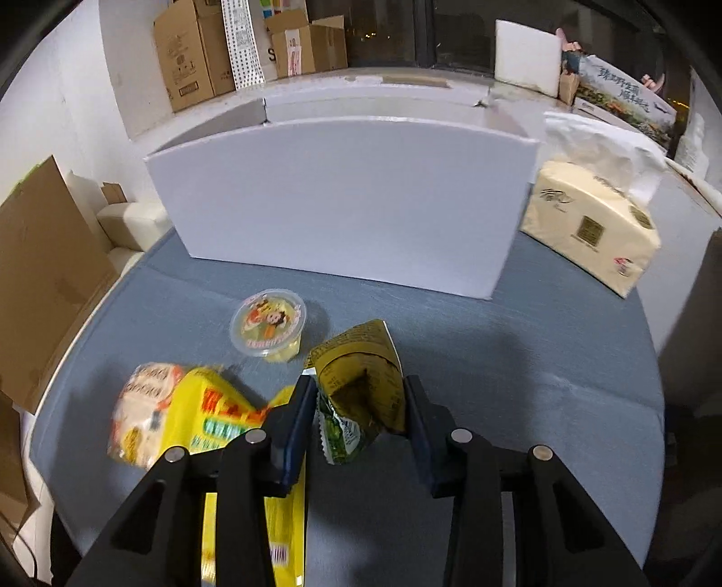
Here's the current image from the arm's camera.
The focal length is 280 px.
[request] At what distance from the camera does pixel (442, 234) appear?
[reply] 16 cm.
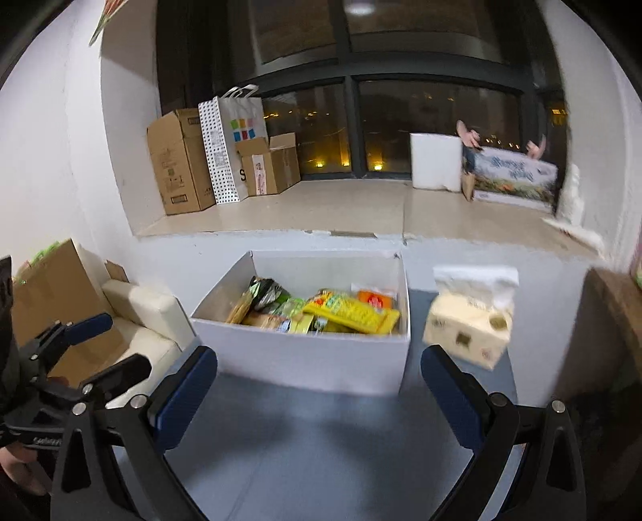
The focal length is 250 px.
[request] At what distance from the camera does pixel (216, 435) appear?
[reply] 27 cm.
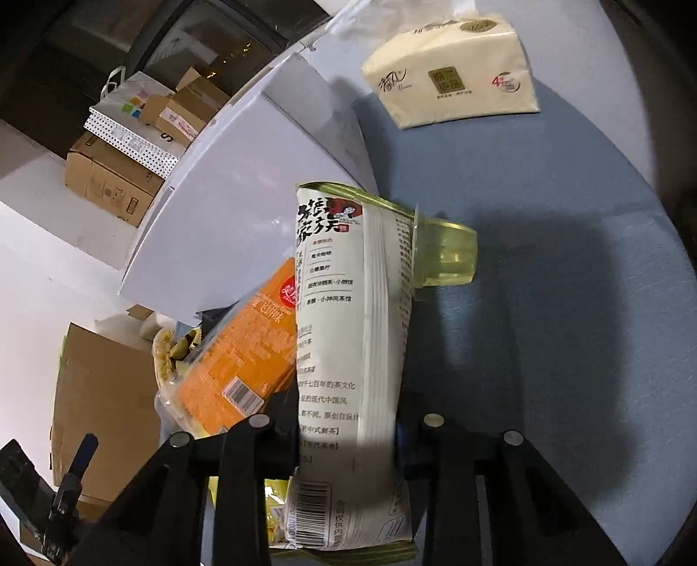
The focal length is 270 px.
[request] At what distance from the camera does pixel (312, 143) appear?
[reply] 13 cm.
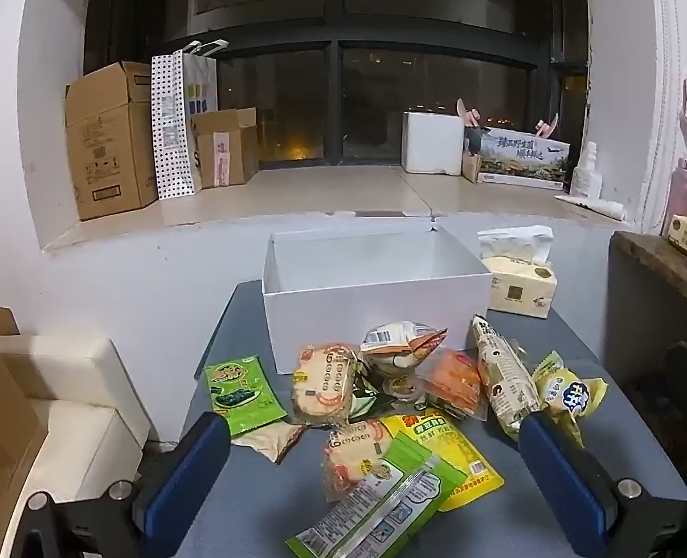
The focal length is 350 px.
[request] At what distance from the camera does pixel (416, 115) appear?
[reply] 89 cm.
